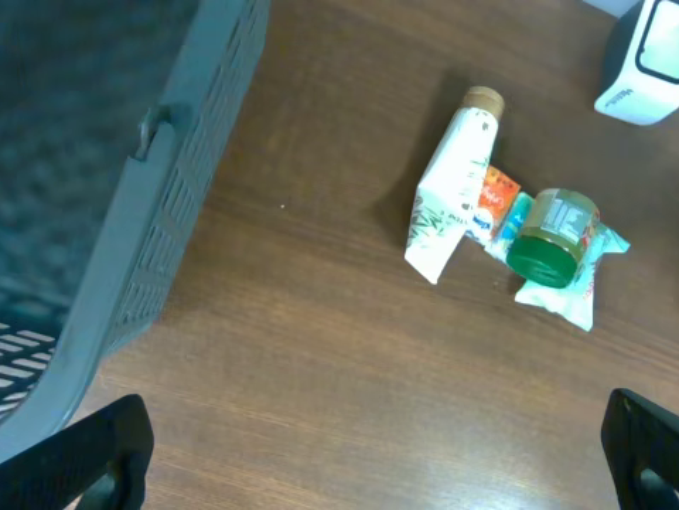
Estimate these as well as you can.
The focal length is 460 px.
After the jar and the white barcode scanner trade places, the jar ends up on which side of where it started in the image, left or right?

right

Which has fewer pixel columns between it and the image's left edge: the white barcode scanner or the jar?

the jar

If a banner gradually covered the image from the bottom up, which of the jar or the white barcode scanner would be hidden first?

the jar

